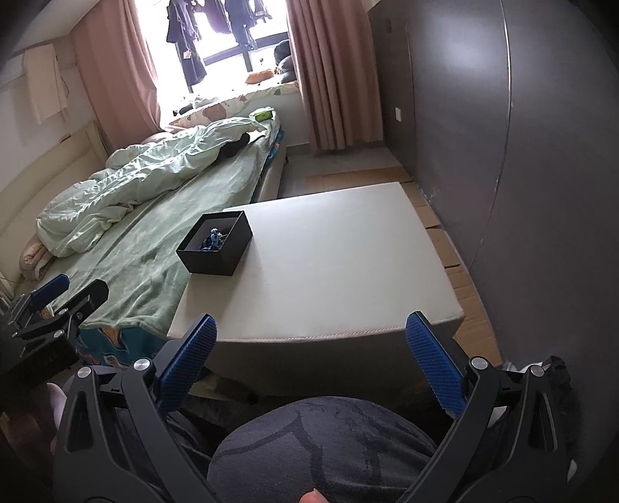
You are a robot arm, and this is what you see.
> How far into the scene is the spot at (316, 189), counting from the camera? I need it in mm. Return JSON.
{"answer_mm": 1477}
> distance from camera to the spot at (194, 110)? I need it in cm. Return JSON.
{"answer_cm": 176}
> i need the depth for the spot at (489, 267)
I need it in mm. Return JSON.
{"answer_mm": 641}
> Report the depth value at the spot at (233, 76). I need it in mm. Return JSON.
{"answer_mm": 2160}
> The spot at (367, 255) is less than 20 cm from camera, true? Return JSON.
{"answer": false}
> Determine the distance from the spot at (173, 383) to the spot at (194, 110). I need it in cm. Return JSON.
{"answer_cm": 239}
